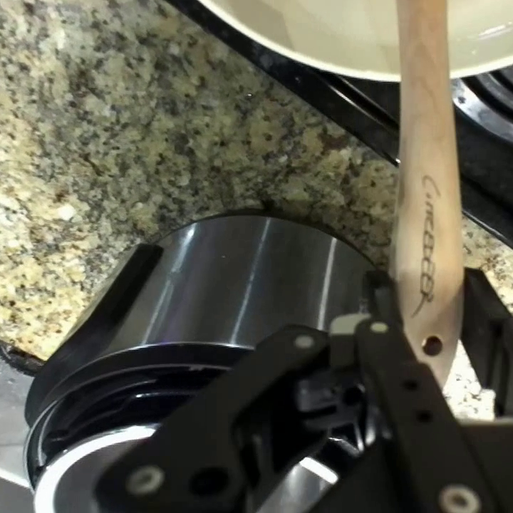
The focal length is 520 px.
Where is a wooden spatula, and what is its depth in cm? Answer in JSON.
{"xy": [427, 258], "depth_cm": 15.9}
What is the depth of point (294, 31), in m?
0.252
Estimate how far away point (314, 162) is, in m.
0.399
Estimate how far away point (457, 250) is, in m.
0.162
